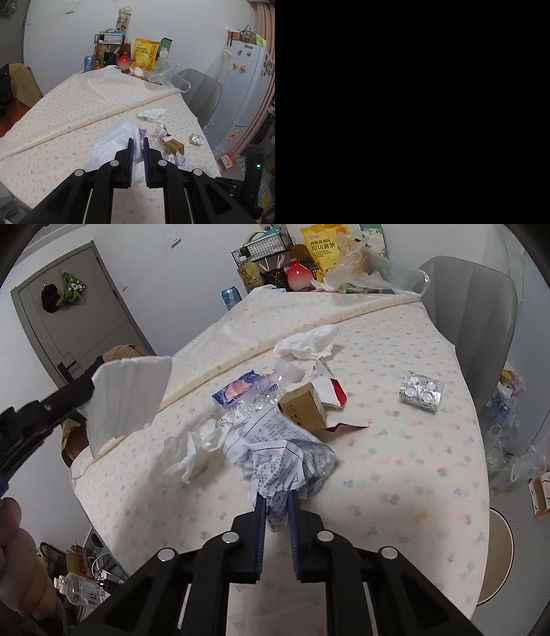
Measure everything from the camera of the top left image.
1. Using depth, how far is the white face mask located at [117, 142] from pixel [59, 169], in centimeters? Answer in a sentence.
In the real scene, the white face mask located at [117, 142] and pixel [59, 169] are separated by 18.0 centimeters, point to point.
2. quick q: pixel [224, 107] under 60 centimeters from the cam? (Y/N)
N
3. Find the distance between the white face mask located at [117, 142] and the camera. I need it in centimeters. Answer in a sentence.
From the lens, the white face mask located at [117, 142] is about 12.8 centimeters away.
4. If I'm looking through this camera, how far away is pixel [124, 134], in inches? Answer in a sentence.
The z-distance from the camera to pixel [124, 134] is 5.2 inches.
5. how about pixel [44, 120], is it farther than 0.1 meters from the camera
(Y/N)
Y
